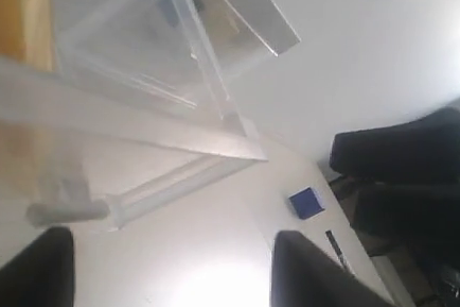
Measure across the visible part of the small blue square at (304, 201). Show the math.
Physical size: about 7.0 cm
Opposite edges: (300, 191), (312, 216)
Size in pixels = sqrt((312 - 300)^2 + (216 - 191)^2) = 28 px
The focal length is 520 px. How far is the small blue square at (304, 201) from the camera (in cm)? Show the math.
Distance = focal length * physical size / size in pixels = 520 * 7.0 / 28 = 130.0 cm
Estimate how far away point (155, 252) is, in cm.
55.3
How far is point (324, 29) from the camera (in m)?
1.058
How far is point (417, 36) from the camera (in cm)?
130.0
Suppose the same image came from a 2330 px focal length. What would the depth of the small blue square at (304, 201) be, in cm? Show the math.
Distance = focal length * physical size / size in pixels = 2330 * 7.0 / 28 = 582.5 cm
